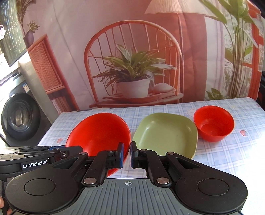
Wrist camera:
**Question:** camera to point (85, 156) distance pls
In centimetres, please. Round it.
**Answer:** That's 8 centimetres.

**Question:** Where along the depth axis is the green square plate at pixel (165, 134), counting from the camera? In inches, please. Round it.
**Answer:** The depth is 12 inches.

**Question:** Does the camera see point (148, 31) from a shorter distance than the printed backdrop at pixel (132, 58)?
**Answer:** yes

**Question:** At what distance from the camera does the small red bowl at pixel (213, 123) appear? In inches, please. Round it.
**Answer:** Somewhere near 12 inches.

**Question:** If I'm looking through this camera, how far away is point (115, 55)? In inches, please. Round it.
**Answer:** Around 18 inches.

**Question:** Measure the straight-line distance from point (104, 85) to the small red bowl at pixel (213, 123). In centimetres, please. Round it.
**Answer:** Just about 47 centimetres.

